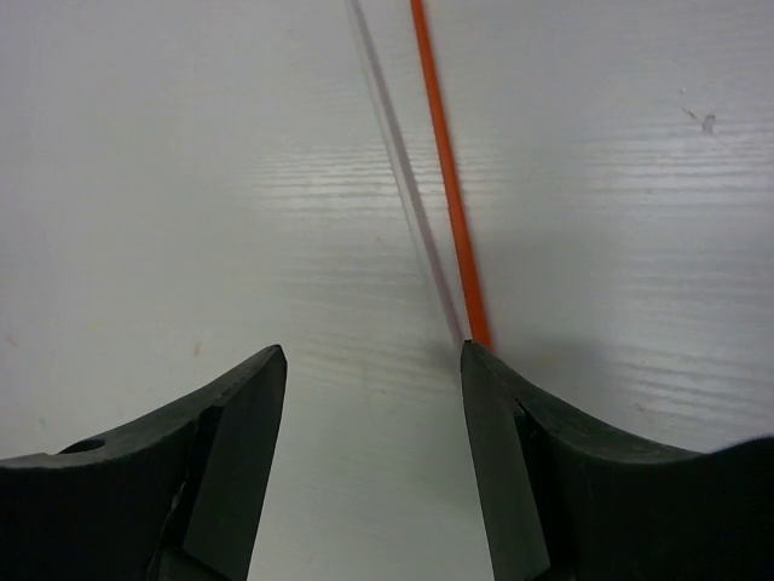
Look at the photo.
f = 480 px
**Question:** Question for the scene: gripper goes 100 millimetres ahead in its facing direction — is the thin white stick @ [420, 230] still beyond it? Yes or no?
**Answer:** No

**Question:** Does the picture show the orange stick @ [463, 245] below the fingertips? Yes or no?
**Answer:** No

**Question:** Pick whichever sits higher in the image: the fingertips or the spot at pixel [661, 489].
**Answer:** The fingertips

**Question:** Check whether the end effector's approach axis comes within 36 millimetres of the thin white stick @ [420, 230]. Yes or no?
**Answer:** Yes

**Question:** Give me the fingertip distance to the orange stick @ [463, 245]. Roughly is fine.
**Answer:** 66 millimetres

